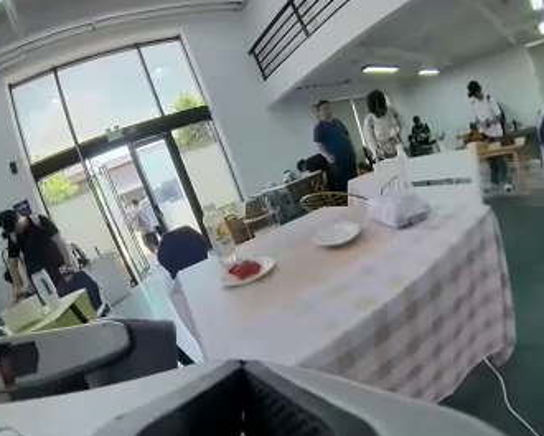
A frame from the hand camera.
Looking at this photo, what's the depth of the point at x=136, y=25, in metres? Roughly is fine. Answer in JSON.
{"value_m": 3.64}
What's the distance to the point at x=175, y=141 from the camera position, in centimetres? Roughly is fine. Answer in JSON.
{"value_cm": 424}
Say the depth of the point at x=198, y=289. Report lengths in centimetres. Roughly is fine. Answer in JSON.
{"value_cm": 62}
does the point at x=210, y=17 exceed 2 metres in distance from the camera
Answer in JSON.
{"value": true}
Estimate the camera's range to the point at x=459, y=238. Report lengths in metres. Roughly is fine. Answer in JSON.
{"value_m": 0.43}
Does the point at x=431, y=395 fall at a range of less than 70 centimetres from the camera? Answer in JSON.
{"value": true}
